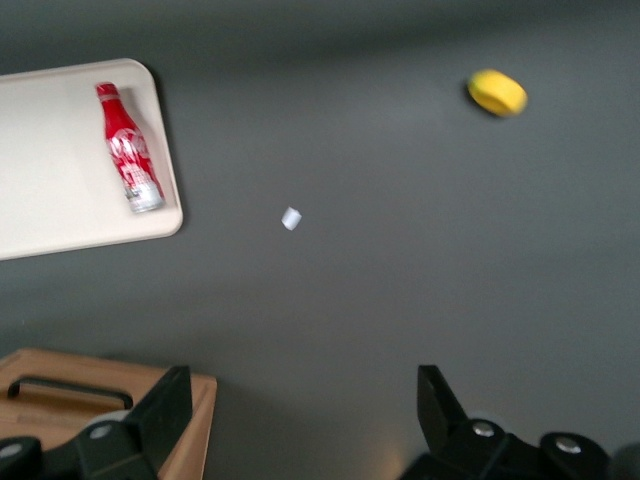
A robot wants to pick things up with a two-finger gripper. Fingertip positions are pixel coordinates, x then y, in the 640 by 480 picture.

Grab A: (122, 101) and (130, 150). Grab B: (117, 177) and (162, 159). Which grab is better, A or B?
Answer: B

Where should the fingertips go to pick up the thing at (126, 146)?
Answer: [[110, 162], [153, 133]]

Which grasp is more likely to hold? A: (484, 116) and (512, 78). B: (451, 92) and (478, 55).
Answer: A

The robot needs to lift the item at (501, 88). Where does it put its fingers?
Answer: [[479, 118], [512, 72]]

